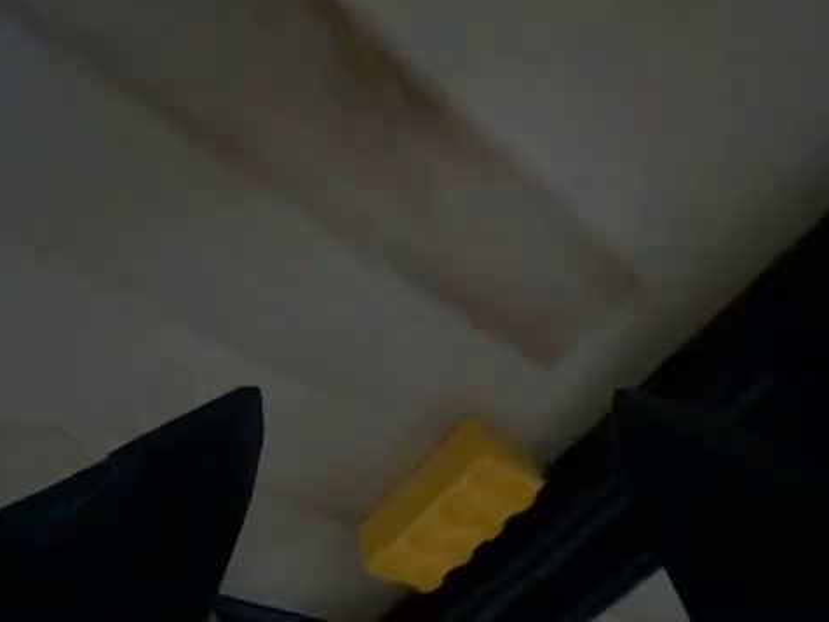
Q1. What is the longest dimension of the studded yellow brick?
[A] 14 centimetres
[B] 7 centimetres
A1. B

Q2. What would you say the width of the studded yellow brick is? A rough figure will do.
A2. 4 centimetres

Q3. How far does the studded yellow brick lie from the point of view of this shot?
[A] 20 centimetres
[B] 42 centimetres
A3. A

